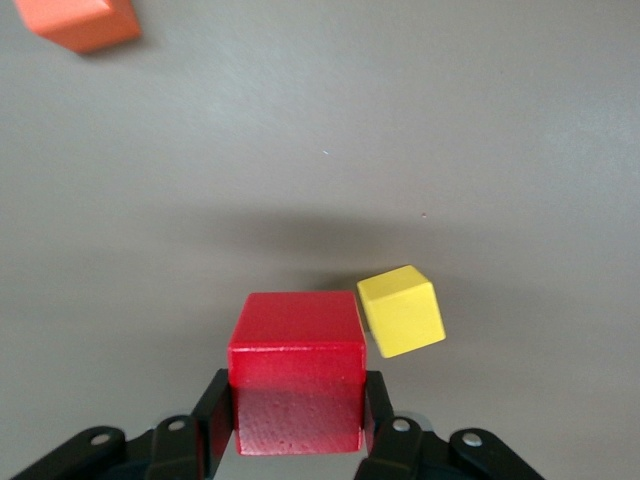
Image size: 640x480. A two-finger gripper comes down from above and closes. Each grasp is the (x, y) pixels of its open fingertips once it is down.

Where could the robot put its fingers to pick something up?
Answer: [[352, 319], [438, 292]]

